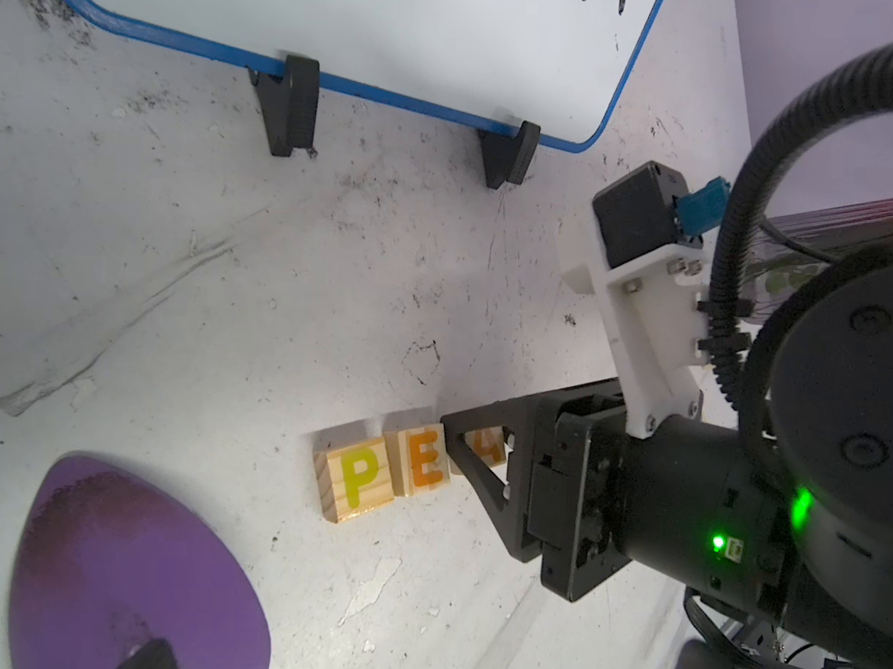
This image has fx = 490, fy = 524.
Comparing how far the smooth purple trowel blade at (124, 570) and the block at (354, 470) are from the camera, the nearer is the smooth purple trowel blade.
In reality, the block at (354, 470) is 3.2 centimeters wide.
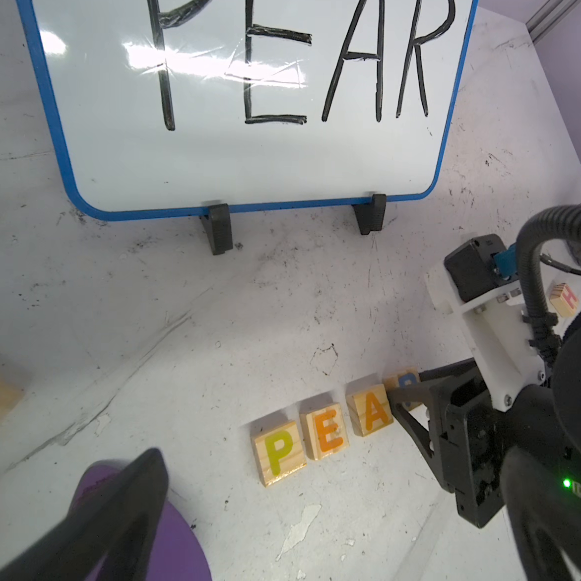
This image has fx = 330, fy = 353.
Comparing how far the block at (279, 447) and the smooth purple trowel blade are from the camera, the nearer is the smooth purple trowel blade.
